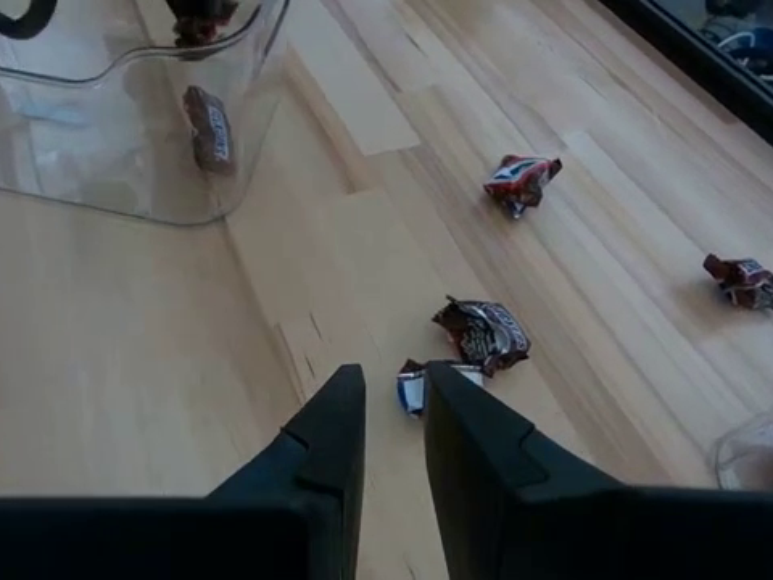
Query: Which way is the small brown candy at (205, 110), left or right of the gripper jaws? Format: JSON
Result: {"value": "left"}
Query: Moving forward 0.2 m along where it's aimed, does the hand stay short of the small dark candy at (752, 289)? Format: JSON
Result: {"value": false}
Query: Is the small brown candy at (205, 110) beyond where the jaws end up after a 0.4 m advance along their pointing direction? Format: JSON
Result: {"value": false}
